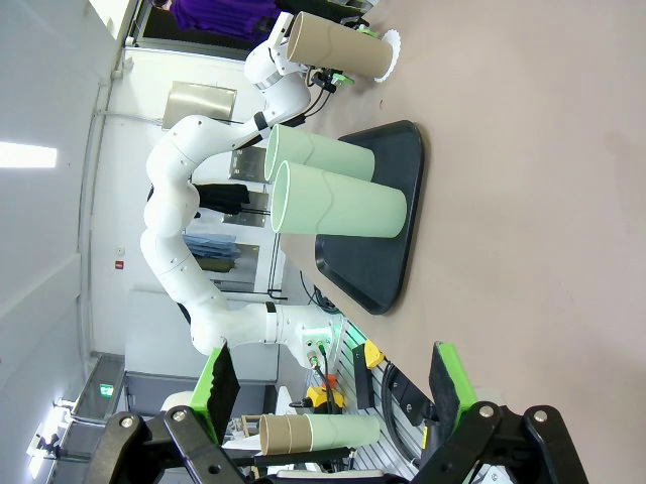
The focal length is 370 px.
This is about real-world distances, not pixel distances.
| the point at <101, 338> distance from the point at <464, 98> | 497.4cm |
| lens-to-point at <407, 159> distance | 45.8cm |
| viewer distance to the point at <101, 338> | 405.1cm |
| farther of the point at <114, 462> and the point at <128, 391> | The point at <128, 391> |
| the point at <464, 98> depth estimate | 35.6cm |
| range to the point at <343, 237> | 63.8cm |
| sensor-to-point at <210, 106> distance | 392.6cm |
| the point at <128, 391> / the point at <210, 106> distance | 383.7cm |
